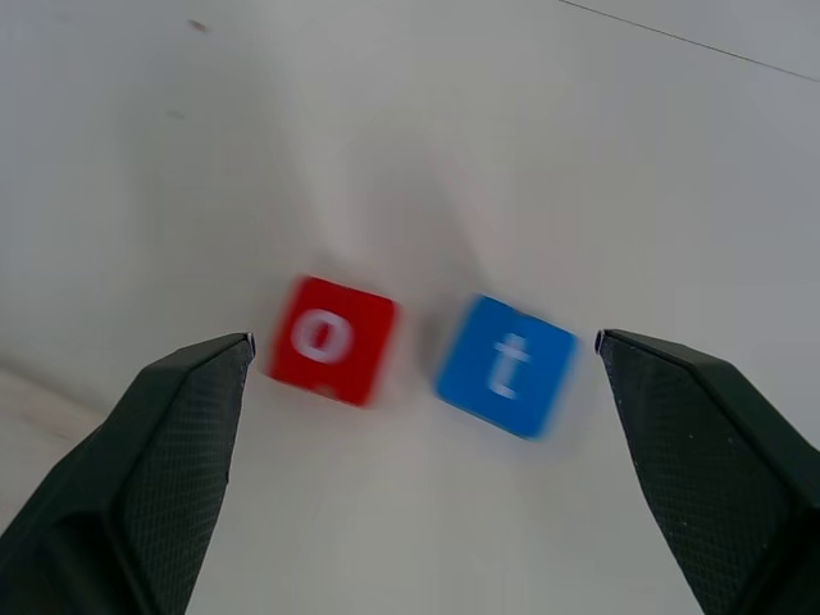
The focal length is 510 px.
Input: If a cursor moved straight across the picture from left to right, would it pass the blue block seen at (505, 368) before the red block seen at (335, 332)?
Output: no
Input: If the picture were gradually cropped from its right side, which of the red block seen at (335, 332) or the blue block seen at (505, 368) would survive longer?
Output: the red block
